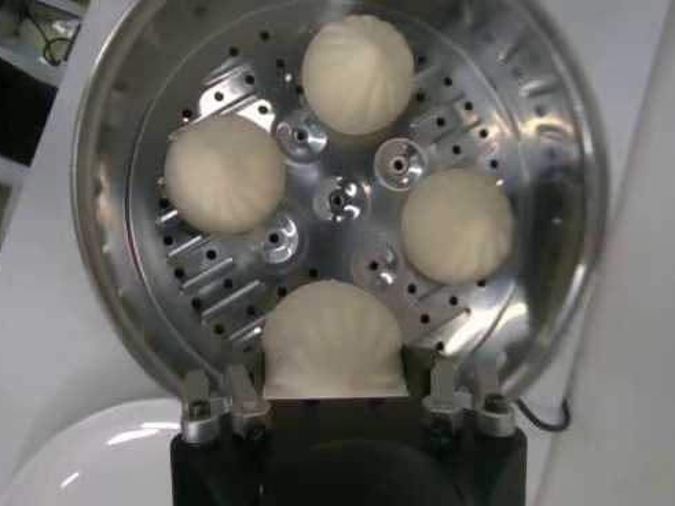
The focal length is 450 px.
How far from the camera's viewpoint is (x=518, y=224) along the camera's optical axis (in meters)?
0.321

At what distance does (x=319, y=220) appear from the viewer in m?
0.315

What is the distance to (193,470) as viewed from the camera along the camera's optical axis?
128 millimetres

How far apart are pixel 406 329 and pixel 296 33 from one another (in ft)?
0.729

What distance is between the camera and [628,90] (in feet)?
1.665

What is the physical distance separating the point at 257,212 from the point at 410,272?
115 mm

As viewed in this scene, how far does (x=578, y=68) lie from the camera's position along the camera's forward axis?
270 millimetres

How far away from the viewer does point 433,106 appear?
330mm

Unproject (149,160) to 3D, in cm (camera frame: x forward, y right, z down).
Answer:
(30.0, -12.7, -6.2)

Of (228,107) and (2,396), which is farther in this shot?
(2,396)

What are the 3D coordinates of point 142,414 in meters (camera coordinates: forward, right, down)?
(0.409, -0.181, 0.149)

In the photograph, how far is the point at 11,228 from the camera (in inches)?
16.79

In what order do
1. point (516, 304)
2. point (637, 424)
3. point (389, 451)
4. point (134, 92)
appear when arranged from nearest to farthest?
point (389, 451) < point (134, 92) < point (516, 304) < point (637, 424)

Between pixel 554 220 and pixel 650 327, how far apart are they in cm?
22.4

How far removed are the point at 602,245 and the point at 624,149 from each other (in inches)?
12.03

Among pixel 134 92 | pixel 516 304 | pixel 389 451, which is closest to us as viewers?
pixel 389 451

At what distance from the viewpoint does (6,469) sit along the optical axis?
16.25 inches

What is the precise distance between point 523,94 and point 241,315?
9.46 inches

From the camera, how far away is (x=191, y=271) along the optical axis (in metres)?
0.302

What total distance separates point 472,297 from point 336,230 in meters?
0.107

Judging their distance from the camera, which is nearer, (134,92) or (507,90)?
(134,92)

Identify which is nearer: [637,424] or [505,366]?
[505,366]

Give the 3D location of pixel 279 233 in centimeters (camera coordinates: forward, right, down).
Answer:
(31.1, -4.0, -1.4)
